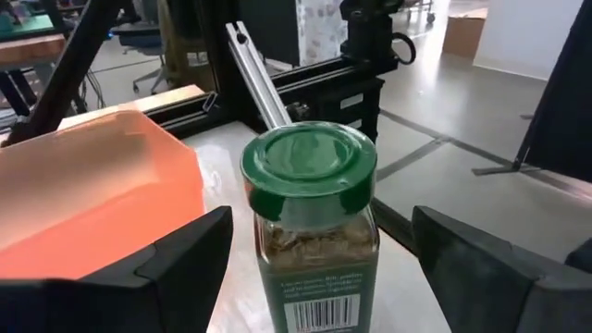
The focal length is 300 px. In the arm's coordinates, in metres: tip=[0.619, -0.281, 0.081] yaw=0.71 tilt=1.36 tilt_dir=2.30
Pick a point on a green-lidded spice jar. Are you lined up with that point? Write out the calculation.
Green-lidded spice jar: pixel (310, 222)
Where the gripper would land if lowered vertically: (325, 221)
Gap right in the image ≈ -0.005 m
Gap up in the image ≈ -0.015 m
Image right, in the arm's axes = (cos(yaw), sin(yaw)) = (cos(0.71), sin(0.71)) = (0.758, 0.652)
Image up, in the arm's axes = (-sin(yaw), cos(yaw)) = (-0.652, 0.758)
Move = gap right × image right + gap up × image up = -0.005 × (0.758, 0.652) + (-0.015) × (-0.652, 0.758) = (0.006, -0.015) m
Goal = tip + move = (0.619, -0.281) + (0.006, -0.015) = (0.625, -0.296) m
Distance to move = √(0.006² + (-0.015)²) = 0.016 m
Lined up (within 0.02 m)? 0.016 < 0.02, so yes
